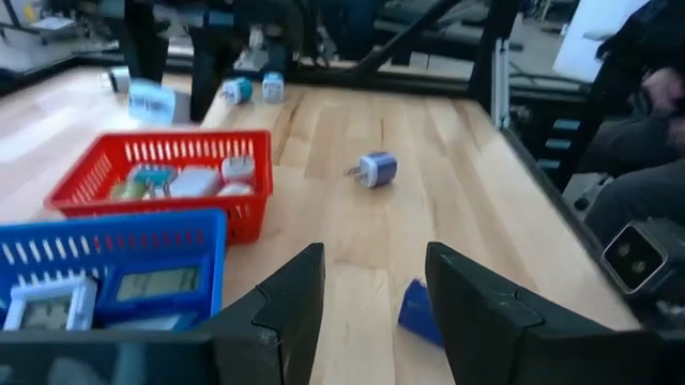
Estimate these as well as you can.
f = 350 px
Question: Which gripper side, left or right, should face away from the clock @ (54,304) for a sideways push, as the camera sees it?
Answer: Right.

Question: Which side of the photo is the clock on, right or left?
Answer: Left.

